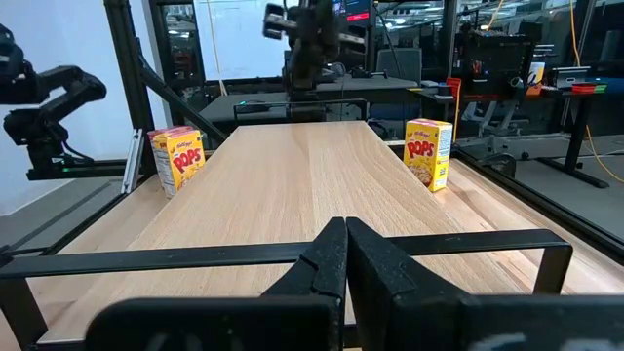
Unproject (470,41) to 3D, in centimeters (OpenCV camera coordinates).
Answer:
(109.1, -94.3, 218.7)

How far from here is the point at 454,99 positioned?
7.970 ft

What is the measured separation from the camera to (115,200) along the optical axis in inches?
24.18

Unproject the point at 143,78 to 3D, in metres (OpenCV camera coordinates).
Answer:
(-0.370, -0.212, 0.678)

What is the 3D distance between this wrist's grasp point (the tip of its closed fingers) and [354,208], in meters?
0.11

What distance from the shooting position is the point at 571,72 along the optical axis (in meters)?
2.48

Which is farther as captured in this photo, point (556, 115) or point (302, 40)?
point (556, 115)

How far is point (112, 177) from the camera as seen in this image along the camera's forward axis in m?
0.75

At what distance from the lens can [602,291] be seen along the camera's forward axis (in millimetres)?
336

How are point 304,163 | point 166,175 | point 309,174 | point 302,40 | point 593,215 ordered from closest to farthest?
point 309,174
point 304,163
point 302,40
point 166,175
point 593,215

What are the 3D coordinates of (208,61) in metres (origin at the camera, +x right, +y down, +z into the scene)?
(-1.088, -1.169, 3.206)

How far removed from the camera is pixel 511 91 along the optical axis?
2.29 metres

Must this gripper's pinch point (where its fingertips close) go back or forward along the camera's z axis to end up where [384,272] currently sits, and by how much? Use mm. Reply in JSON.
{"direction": "back", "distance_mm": 43}

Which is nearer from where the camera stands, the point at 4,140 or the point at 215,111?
the point at 215,111

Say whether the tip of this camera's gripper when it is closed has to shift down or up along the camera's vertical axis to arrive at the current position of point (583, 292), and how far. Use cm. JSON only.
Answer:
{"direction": "down", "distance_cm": 10.6}

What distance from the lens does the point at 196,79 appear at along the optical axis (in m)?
3.62

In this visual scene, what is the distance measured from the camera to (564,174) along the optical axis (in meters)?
2.87

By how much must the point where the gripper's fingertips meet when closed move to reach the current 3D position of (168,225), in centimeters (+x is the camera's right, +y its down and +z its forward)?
(-10.6, 1.4, 9.5)

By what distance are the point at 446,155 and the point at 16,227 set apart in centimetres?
325.7

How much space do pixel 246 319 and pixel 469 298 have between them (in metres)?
0.03

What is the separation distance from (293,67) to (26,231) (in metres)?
2.92

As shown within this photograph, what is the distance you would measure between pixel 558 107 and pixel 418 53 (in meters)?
1.62

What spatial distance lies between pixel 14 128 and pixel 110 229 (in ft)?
1.38

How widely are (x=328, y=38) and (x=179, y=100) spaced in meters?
0.38

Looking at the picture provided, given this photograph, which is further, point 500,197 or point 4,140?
point 4,140

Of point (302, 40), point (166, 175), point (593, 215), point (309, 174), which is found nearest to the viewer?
point (309, 174)

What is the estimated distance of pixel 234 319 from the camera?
34 millimetres
